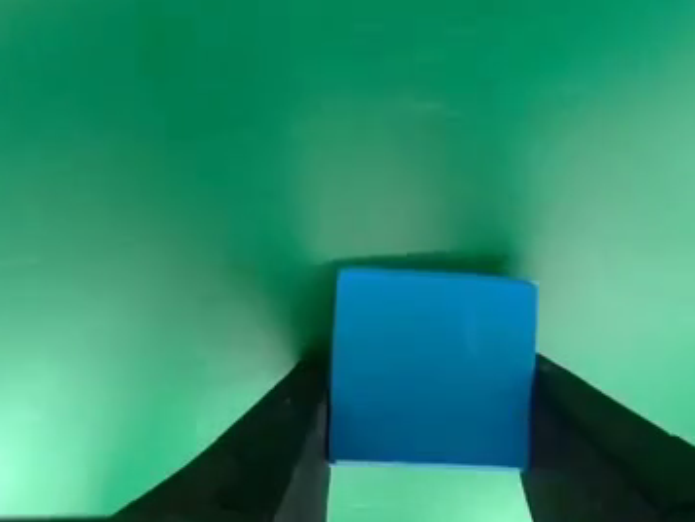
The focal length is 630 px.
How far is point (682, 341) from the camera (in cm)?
11.7
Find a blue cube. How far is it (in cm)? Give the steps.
Position in the image: (433, 353)
Endpoints: (331, 364), (532, 372)
Size in pixels = √((532 - 331)² + (372 - 364)²) = 201 px
Real size ≈ 2.9 cm
Distance = focal length × real size / size in pixels = 630 × 2.9 / 201 = 9.1 cm
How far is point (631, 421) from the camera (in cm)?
7.7
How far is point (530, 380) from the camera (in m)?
0.092
